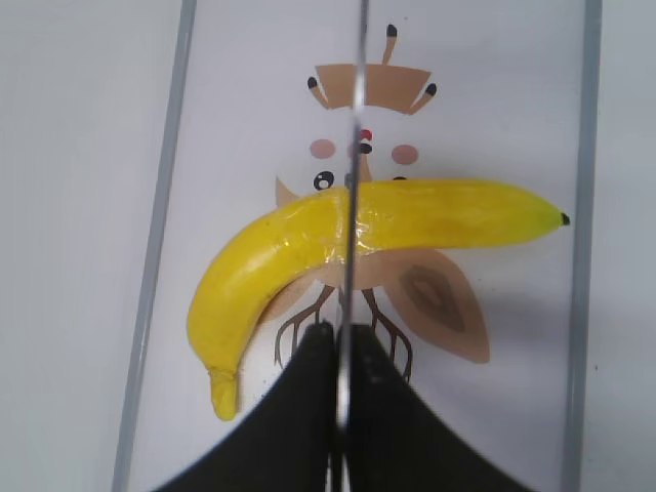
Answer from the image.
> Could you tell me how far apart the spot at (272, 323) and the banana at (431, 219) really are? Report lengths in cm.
9.6 cm
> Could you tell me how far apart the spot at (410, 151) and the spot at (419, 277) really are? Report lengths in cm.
6.5 cm
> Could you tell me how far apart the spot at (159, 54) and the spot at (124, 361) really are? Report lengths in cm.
16.7 cm
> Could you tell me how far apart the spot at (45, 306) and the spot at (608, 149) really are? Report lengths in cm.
30.4 cm
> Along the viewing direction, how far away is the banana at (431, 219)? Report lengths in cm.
22.3 cm
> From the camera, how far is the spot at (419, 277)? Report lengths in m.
0.251 m
